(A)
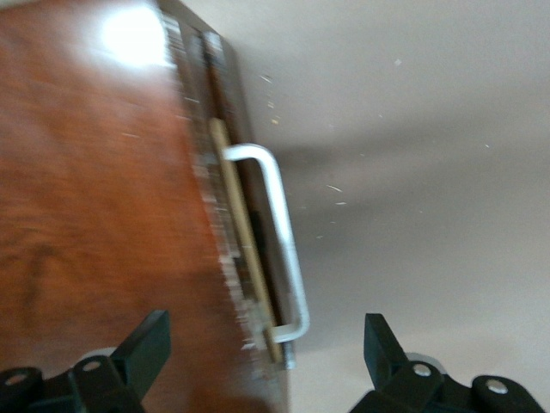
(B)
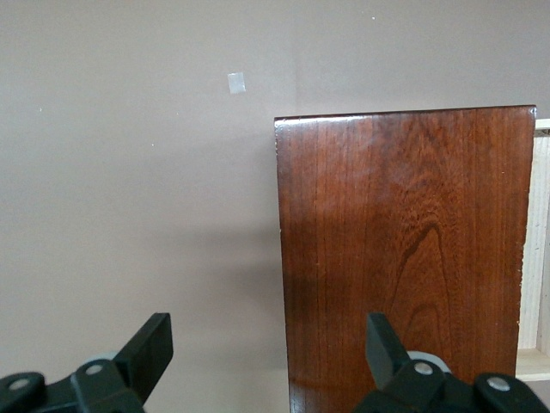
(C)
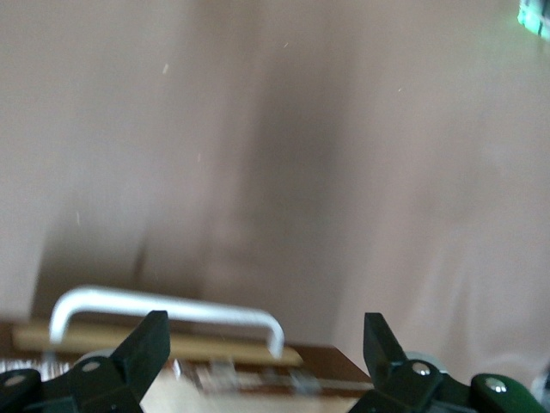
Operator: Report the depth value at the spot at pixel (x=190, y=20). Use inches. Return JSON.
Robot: {"result_in": 14.8}
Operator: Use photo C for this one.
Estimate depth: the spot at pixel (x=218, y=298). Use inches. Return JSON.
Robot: {"result_in": 16.1}
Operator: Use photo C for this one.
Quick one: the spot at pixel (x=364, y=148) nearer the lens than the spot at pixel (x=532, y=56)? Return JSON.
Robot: {"result": true}
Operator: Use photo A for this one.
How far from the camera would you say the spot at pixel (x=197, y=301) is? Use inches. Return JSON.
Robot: {"result_in": 8.0}
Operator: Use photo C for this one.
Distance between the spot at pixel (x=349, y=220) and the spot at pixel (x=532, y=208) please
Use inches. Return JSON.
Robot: {"result_in": 13.4}
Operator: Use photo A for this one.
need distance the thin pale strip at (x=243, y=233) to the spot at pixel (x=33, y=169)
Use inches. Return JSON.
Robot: {"result_in": 4.7}
